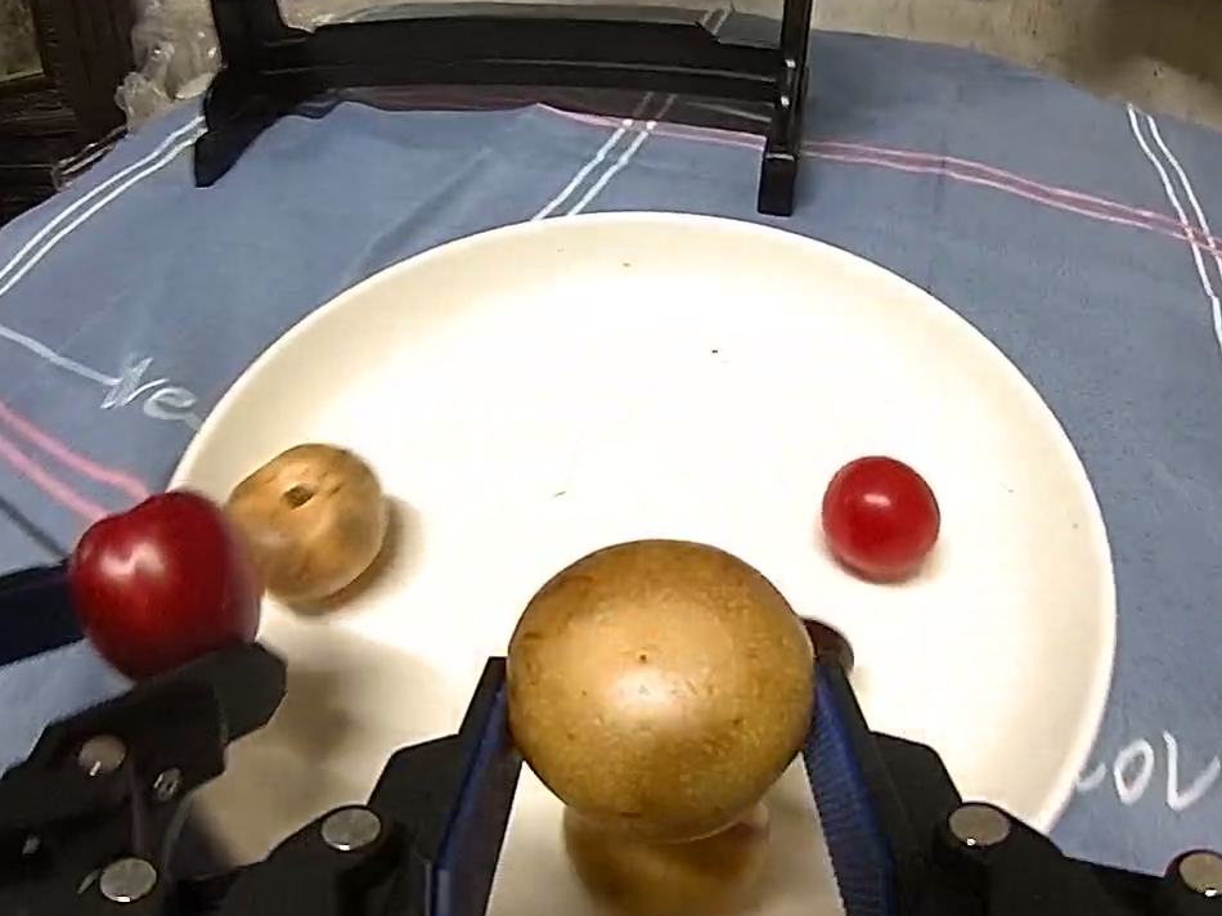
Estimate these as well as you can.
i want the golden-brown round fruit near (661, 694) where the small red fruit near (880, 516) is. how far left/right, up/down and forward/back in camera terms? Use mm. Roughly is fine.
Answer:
55 to the right, 18 up, 98 forward
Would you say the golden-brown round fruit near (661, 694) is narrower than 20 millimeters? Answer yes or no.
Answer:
No
